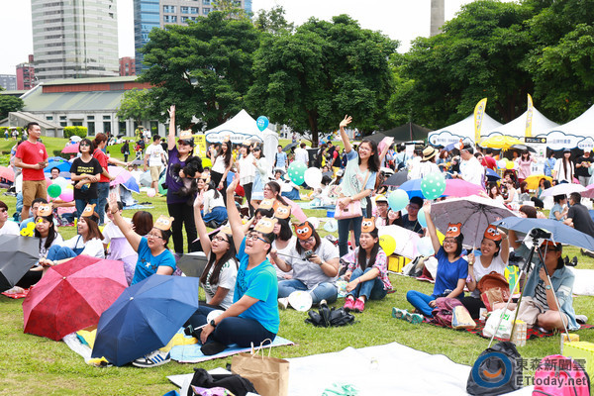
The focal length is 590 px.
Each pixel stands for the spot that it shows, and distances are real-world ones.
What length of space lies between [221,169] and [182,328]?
23.2ft

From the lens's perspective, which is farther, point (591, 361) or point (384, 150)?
point (384, 150)

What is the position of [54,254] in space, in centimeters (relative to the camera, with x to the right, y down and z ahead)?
(-259, 61, 632)

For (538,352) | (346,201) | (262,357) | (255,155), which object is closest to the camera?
(262,357)

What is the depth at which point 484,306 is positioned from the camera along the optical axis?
6094 mm

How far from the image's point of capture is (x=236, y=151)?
67.6 feet

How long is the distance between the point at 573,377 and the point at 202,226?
3.46 m

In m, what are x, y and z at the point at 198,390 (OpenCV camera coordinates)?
(-0.56, 1.10, 3.38)

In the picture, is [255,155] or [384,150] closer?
[384,150]

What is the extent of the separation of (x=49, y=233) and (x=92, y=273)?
1655mm

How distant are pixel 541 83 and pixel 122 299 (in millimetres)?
27096

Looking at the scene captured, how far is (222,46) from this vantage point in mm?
42125

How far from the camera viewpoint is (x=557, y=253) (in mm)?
5293

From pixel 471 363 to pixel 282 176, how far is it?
13035mm

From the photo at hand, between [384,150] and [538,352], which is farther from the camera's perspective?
[384,150]

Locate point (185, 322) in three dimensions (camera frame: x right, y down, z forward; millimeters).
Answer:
(-935, 1043, 4945)

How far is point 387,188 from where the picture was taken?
12.9 metres

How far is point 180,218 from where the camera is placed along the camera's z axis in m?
7.54

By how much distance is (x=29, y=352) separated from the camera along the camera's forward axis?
4.83 meters

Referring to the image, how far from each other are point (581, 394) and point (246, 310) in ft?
8.00

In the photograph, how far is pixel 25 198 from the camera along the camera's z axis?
9.05 m

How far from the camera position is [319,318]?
5863mm

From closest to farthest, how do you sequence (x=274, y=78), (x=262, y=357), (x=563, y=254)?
(x=262, y=357) < (x=563, y=254) < (x=274, y=78)
